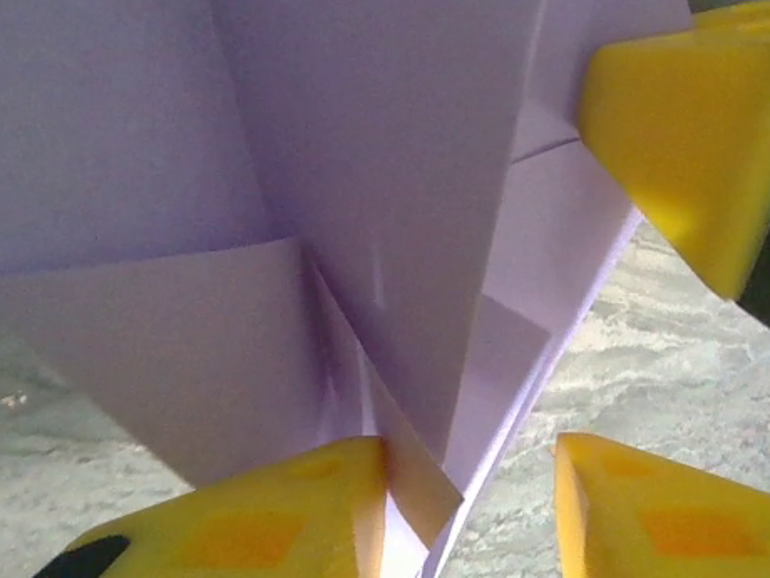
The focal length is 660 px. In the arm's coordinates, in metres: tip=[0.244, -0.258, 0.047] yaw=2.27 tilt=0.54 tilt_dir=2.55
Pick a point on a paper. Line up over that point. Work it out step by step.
Paper: pixel (333, 72)
Going straight down, the gripper lands at: (440, 440)
Error right in the image ≈ -0.010 m
Error up in the image ≈ 0.054 m
Image right, in the arm's axes = (cos(yaw), sin(yaw)) = (cos(2.27), sin(2.27)) = (-0.644, 0.765)
Image up, in the arm's axes = (-sin(yaw), cos(yaw)) = (-0.765, -0.644)
Move = error right × image right + error up × image up = -0.010 × (-0.644, 0.765) + 0.054 × (-0.765, -0.644) = (-0.035, -0.042) m
Target = tip + move = (0.244, -0.258) + (-0.035, -0.042) = (0.209, -0.300) m
Length of the move = √((-0.035)² + (-0.042)²) = 0.055 m
Lined up to begin with (within 0.02 m)? 0.055 ≥ 0.02, so no
